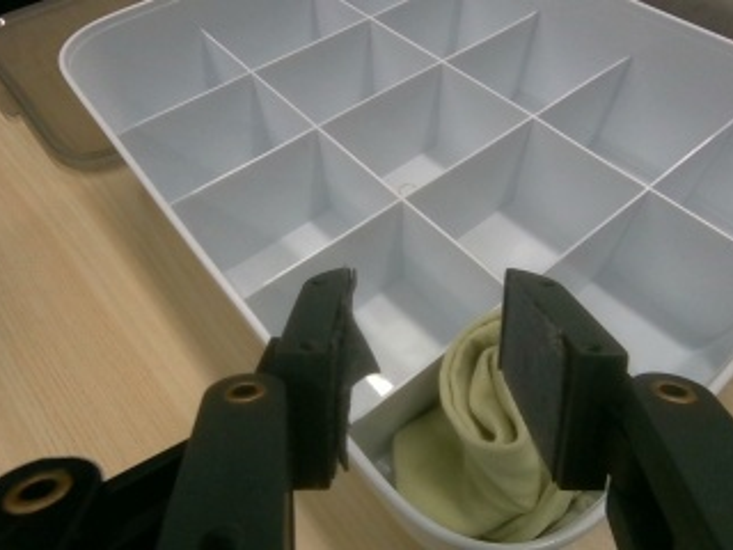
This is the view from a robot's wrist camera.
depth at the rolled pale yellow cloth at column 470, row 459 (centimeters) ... 15.1
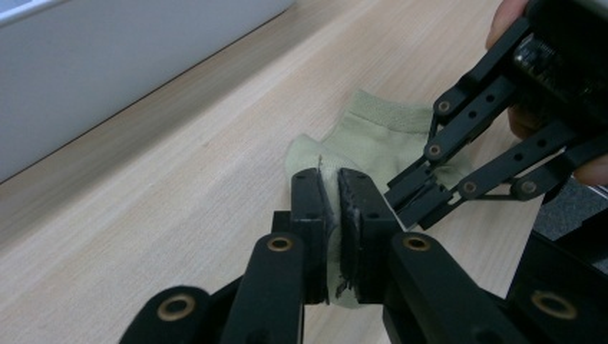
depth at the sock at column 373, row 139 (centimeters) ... 21.1
